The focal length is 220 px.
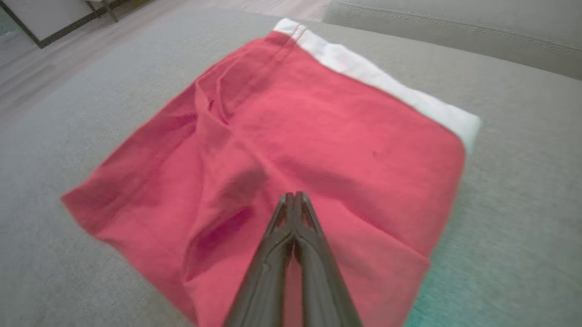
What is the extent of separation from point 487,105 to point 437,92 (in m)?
0.039

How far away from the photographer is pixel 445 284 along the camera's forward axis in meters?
0.113

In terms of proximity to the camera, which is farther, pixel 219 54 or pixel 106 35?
pixel 106 35

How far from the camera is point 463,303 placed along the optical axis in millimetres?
107

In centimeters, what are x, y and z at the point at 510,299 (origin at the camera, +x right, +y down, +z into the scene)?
(10.8, 5.8, 10.4)

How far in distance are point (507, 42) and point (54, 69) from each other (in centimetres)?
216.3

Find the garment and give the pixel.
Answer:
(318, 127)

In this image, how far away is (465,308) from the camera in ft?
0.347

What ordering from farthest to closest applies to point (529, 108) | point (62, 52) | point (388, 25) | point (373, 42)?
point (62, 52) > point (388, 25) > point (373, 42) > point (529, 108)

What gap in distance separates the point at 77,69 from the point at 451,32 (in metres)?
1.847

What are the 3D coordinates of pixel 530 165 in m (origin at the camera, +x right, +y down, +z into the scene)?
(0.158, -0.011, 0.141)

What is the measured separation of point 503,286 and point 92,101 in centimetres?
44.2

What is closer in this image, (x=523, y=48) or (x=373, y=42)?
(x=373, y=42)

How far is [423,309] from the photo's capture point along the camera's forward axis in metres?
0.109

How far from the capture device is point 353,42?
0.894ft

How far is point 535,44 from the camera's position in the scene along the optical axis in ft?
0.982

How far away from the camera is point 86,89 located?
1.027ft

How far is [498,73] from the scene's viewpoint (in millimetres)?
207
